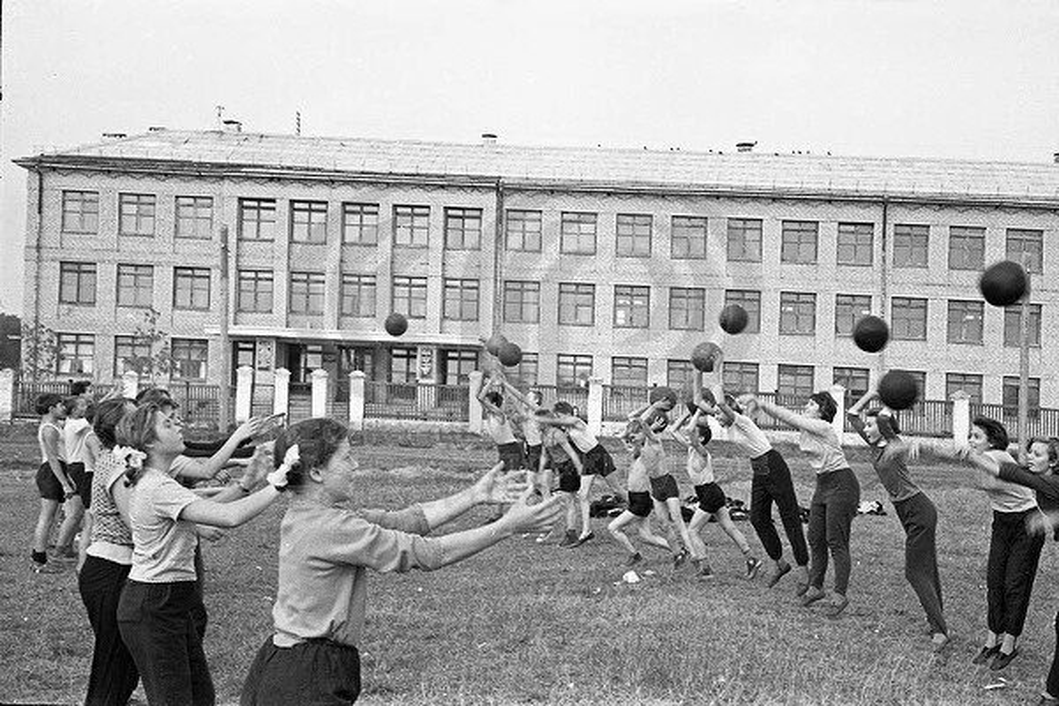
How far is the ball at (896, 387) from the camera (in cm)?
892.2
